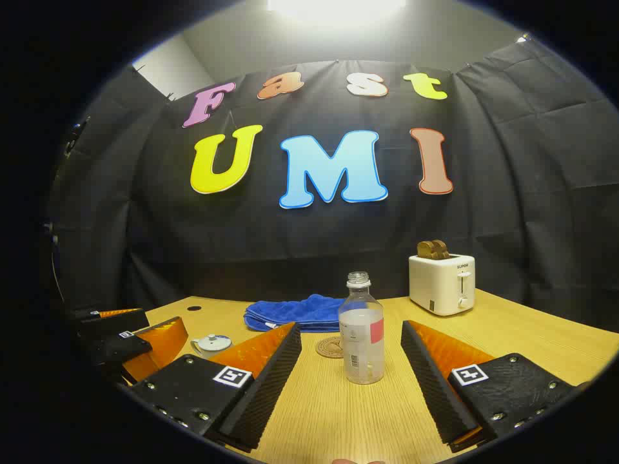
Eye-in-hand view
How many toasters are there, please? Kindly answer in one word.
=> One
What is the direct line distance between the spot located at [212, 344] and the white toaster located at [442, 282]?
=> 49.3 centimetres.
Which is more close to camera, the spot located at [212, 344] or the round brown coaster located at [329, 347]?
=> The spot located at [212, 344].
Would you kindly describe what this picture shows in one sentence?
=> A gripper reaches over a wooden table with household items on it, in front of a black backdrop decorated with colourful letters.
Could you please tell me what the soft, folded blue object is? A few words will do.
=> A blue towel or cloth
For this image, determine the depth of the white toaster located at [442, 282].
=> 38.9 centimetres.
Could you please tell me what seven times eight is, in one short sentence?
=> Seven times eight is fifty-six.
